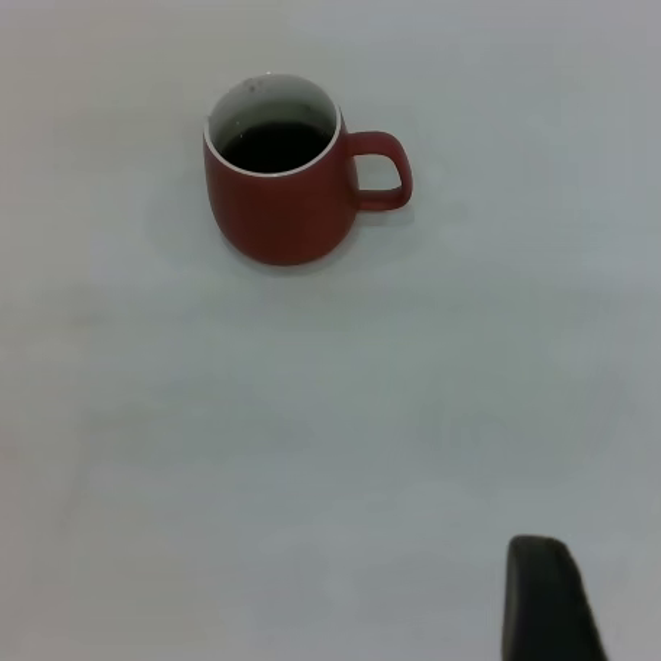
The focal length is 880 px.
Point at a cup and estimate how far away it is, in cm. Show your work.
Pixel: (284, 176)
Endpoints: (243, 81), (343, 239)
Size in pixels = sqrt((343 - 243)**2 + (239 - 81)**2) = 187 px
True size ~ 11.3 cm
Depth = focal length * true size / size in pixels = 880 * 11.3 / 187 = 53.2 cm
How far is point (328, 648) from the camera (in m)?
0.455
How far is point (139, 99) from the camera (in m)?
0.642
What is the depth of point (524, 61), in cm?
66.4
